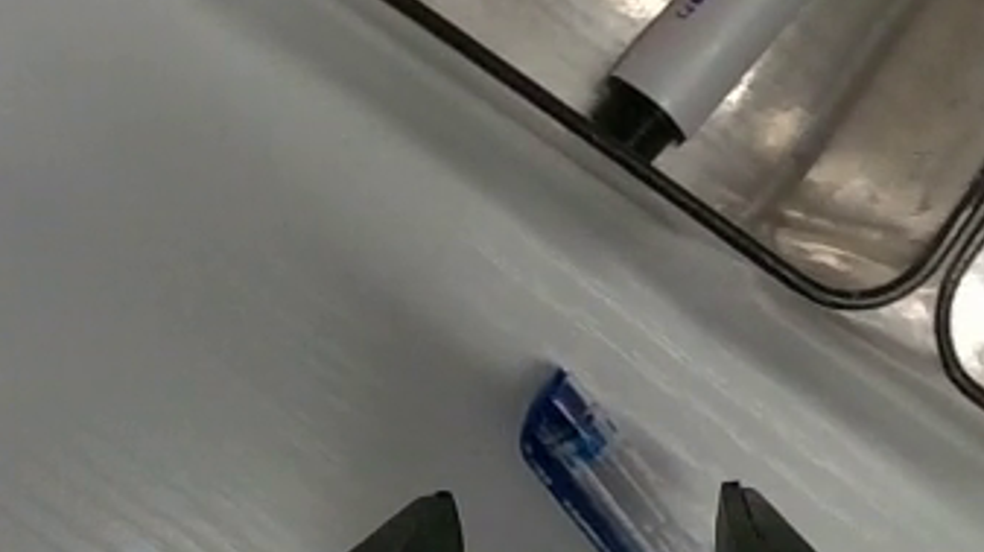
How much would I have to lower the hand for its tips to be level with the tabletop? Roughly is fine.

2 centimeters

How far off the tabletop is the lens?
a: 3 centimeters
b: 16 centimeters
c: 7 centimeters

b

